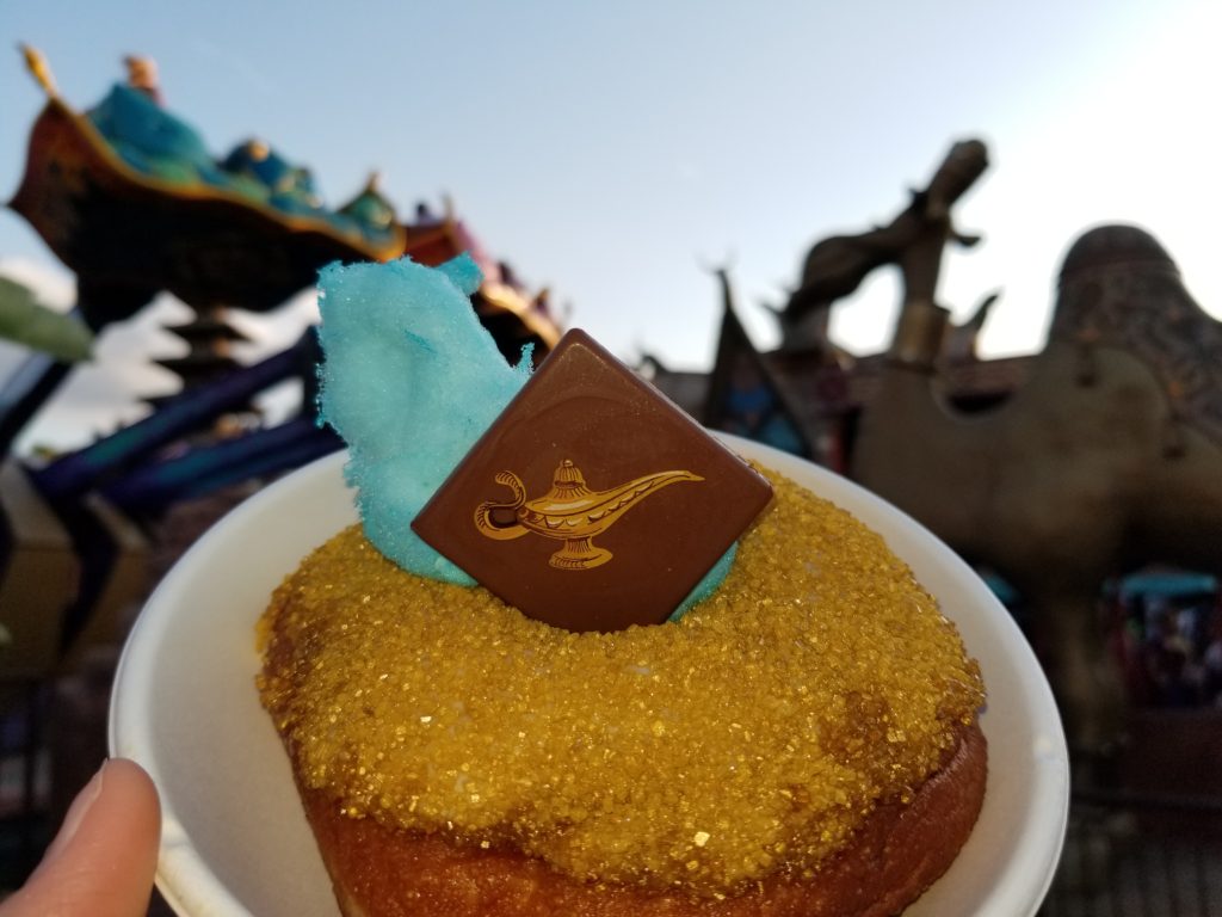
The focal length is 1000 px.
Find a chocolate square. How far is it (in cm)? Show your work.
Position in the image: (593, 497)
Endpoints: (417, 516), (769, 485)
Span in the image = √((769 - 417)² + (516 - 485)²) = 353 px
Real span ≈ 4.6 cm
Depth = focal length · real span / span in the image = 1000 · 4.6 / 353 = 13.0 cm
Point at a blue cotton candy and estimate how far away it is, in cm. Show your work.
Position in the image: (407, 391)
Endpoints: (405, 258), (412, 571)
Span in the image = √((412 - 405)² + (571 - 258)²) = 313 px
Real span ≈ 4.3 cm
Depth = focal length · real span / span in the image = 1000 · 4.3 / 313 = 13.7 cm
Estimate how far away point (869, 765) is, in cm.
12.3
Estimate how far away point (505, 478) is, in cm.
12.7
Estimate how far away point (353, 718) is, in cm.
12.2
